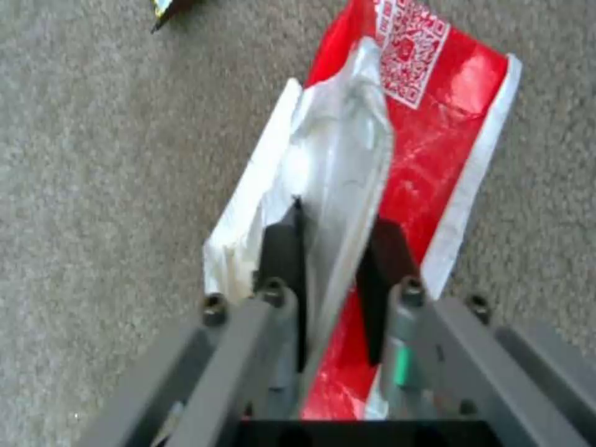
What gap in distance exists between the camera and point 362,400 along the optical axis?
128mm

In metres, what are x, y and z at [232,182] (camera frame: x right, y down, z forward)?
(-0.032, -0.015, 0.146)

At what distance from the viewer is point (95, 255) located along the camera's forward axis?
15.6 centimetres

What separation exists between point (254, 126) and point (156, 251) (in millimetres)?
69

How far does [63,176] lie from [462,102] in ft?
0.629

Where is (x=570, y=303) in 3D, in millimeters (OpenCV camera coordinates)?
(122, 27, 136)

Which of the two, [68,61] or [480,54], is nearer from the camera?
[480,54]

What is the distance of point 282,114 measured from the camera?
0.131 metres

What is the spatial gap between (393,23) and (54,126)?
168mm

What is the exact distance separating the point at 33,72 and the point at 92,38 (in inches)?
1.36

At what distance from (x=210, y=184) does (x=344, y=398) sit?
0.317ft

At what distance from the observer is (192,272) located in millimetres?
151

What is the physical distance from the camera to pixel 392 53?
120mm

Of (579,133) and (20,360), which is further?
(20,360)

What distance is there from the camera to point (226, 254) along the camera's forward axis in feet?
0.433

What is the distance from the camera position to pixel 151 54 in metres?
0.147

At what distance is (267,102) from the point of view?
0.142m

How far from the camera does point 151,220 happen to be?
0.152m

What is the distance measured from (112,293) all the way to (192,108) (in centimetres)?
8.4

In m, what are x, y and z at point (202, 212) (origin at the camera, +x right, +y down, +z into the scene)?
(-0.047, -0.004, 0.149)
